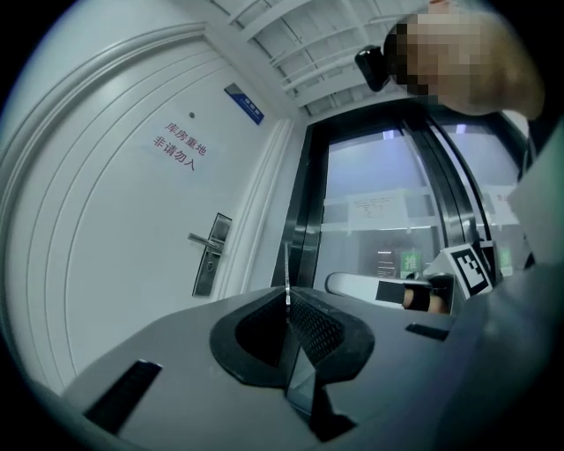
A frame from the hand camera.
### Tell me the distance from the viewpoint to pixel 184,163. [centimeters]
About 38.6 centimetres.

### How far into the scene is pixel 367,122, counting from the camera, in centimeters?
About 93.4 centimetres.

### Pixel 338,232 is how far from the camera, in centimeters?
About 71.2 centimetres.

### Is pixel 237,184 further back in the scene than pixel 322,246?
No.

